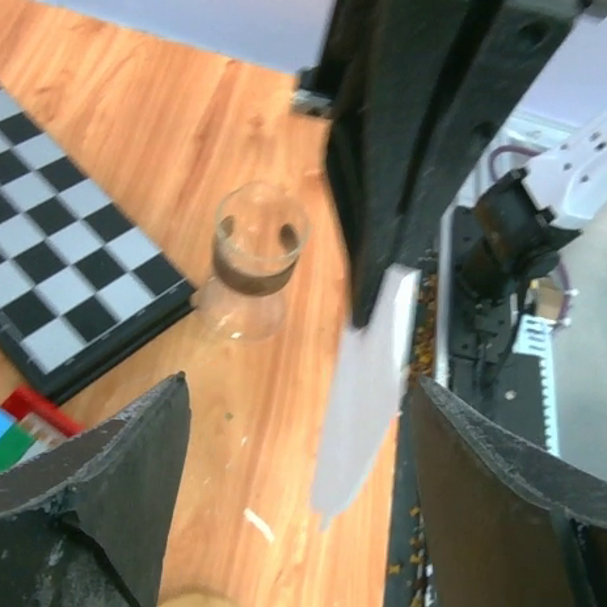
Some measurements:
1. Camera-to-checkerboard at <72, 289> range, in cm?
~48.6 cm
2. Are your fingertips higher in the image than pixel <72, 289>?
no
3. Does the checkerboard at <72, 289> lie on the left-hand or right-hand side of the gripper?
left
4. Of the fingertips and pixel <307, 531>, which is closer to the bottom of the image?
pixel <307, 531>
